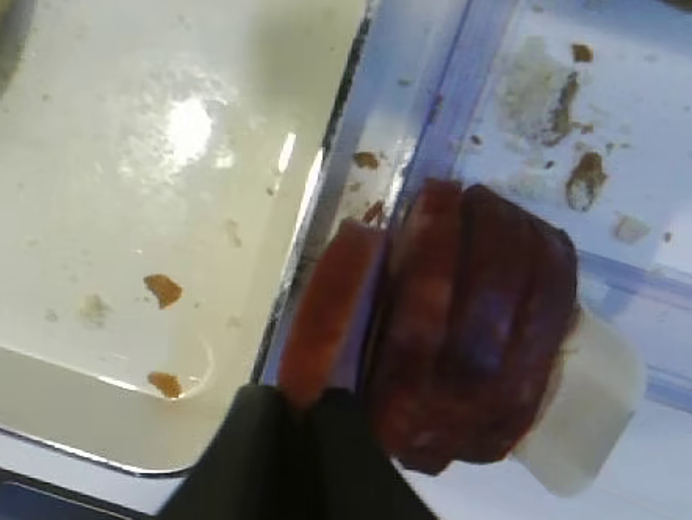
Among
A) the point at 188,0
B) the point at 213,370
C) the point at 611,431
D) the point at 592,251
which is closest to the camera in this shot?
the point at 611,431

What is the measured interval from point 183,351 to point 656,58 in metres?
0.148

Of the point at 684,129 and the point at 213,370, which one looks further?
the point at 213,370

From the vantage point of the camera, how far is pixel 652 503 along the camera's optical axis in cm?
23.6

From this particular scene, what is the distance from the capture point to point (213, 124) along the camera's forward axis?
0.646ft

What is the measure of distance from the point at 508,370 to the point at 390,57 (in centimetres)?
8.2

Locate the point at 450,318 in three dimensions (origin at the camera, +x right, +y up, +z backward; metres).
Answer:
(0.020, -0.011, -0.149)

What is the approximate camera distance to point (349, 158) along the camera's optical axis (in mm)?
201

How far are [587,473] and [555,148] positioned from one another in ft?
0.261

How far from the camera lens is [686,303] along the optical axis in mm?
210

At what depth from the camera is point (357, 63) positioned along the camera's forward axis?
0.166m

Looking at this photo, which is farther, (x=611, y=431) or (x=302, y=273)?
(x=302, y=273)

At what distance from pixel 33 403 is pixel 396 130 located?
131 mm

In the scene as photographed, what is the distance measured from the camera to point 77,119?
0.199 m

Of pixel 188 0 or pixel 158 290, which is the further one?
pixel 158 290

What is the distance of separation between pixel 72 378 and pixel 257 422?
0.480ft

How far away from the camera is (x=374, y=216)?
0.677ft

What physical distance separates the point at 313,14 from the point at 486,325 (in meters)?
0.087

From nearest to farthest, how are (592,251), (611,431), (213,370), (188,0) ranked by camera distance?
(611,431)
(188,0)
(592,251)
(213,370)

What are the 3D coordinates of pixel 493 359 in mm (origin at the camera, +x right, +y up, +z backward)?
(29, -19, -153)

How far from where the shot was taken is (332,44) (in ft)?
0.611

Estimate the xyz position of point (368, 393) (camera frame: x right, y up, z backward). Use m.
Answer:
(0.004, -0.026, -0.151)

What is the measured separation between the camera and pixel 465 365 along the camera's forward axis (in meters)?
0.152
